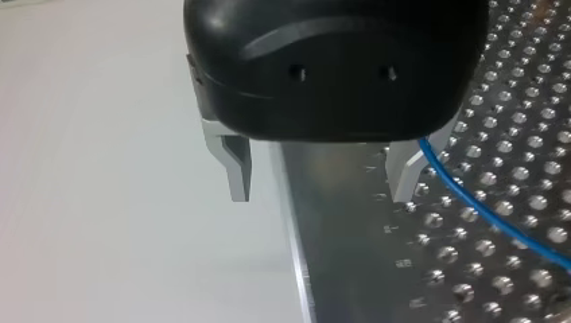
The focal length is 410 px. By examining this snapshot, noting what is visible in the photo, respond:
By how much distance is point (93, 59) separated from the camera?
12.63 inches

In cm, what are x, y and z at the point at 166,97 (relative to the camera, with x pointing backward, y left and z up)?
(-29.5, 8.9, 5.5)

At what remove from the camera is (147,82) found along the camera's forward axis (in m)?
0.305

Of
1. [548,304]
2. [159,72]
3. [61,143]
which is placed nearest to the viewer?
[548,304]

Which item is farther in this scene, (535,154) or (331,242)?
(535,154)

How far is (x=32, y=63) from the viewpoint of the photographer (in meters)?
0.314

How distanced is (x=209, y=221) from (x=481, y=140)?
0.171m

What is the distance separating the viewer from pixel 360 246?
211 mm

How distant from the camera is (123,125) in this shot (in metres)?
0.277

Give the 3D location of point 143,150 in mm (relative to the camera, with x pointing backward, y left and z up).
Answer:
(-263, 94, 16)

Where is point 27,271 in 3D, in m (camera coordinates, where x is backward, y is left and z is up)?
(-0.212, 0.136, -0.050)

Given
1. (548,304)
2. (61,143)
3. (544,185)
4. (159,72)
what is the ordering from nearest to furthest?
(548,304) → (544,185) → (61,143) → (159,72)

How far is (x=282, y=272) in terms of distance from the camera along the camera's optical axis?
0.677 ft

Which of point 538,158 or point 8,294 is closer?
point 8,294

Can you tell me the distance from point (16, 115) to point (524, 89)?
344mm

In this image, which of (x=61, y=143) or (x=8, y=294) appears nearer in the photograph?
(x=8, y=294)

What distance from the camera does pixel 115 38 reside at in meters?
0.339

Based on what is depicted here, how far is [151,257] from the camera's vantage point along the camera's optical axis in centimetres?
21.4

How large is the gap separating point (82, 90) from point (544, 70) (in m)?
0.332

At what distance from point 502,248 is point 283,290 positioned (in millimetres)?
114

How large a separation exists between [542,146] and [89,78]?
0.312 metres

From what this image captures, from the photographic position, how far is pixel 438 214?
0.727 ft
